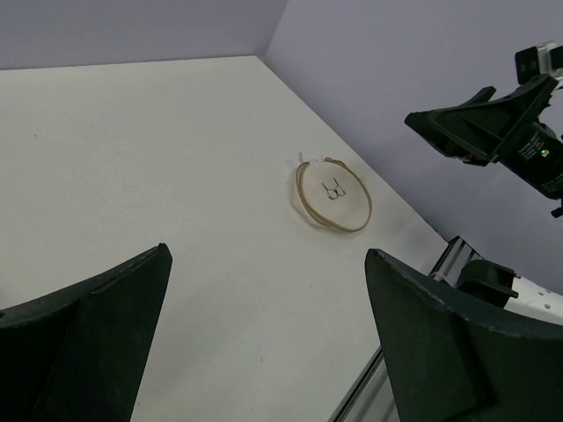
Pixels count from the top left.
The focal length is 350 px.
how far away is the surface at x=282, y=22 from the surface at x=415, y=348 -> 38.6 inches or so.
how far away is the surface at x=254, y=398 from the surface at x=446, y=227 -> 25.3 inches or so.
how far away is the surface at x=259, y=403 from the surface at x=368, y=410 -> 6.2 inches or so.
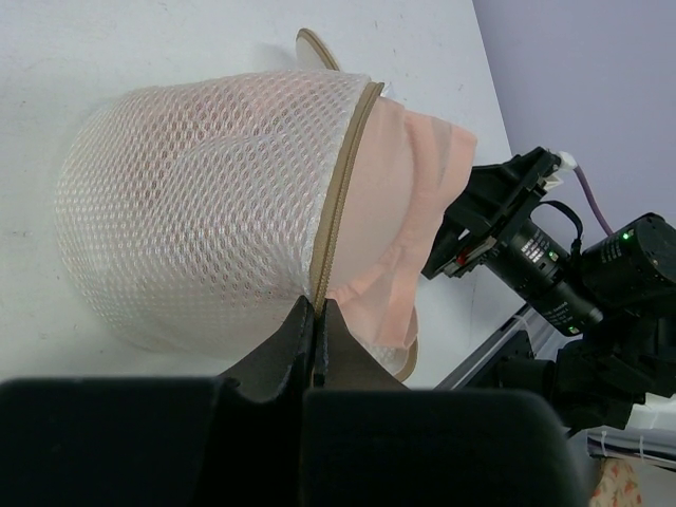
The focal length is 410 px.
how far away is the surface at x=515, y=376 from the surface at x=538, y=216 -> 13.3 inches or so.
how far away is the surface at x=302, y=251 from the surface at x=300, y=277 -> 0.4 inches or so.
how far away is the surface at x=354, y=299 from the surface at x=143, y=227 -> 4.1 inches or so.
